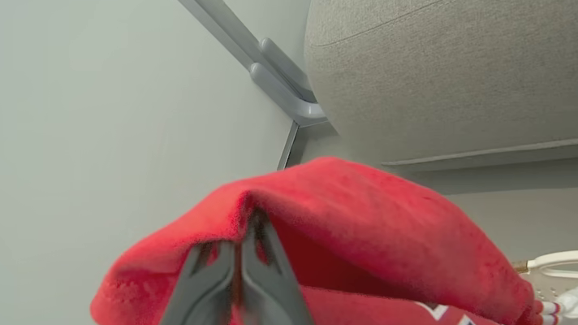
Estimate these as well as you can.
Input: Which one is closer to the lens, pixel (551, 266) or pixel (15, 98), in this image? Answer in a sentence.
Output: The nearer one is pixel (551, 266).
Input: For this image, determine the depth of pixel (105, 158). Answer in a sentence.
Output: It's about 21.7 in away.
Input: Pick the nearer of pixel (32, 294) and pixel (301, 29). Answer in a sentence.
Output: That would be pixel (32, 294).
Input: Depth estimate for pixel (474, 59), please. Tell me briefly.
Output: Estimated at 17.3 in.
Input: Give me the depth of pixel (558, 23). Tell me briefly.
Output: Maybe 15.3 in.
